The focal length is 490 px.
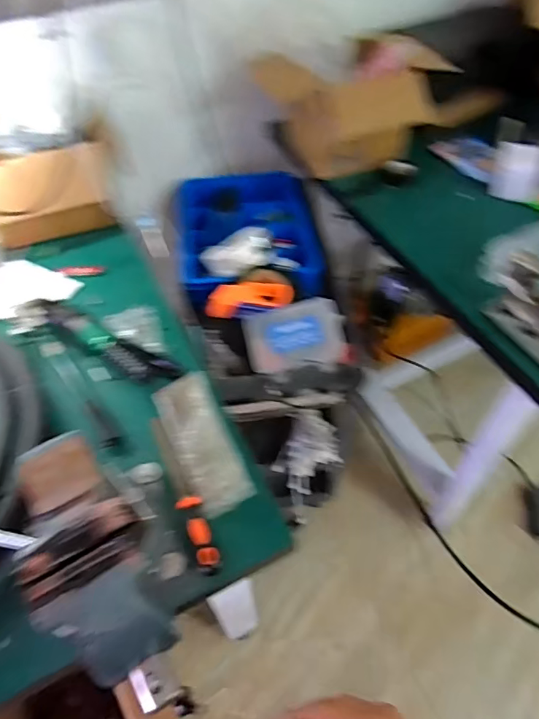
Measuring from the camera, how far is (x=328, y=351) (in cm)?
92.2

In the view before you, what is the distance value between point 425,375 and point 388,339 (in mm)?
180

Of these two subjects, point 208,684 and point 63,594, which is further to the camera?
point 208,684

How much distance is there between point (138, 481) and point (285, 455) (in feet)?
2.05

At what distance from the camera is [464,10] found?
1046mm

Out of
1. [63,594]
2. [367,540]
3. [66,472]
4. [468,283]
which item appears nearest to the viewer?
[63,594]

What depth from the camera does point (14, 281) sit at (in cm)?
94.1

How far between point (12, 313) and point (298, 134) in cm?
73.2

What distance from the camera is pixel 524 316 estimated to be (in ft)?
2.76

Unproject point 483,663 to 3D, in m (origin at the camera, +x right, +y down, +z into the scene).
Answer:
(0.558, 0.791, 1.265)

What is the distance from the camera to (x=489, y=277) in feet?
2.86

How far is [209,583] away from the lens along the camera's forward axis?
61.0 cm

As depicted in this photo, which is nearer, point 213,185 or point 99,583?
point 99,583

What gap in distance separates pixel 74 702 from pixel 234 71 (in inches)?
59.37

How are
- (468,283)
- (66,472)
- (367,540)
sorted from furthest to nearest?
(367,540)
(468,283)
(66,472)

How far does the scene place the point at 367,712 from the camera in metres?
0.33

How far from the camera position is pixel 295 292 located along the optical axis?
3.357 feet

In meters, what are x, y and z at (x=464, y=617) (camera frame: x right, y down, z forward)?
(0.530, 0.699, 1.319)

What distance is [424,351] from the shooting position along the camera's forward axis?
1.62 m

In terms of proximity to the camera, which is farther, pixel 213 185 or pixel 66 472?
pixel 213 185

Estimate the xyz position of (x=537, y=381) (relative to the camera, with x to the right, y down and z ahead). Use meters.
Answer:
(0.434, 0.036, 0.788)

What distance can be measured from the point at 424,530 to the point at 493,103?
1.11 m

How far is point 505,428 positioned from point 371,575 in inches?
22.87
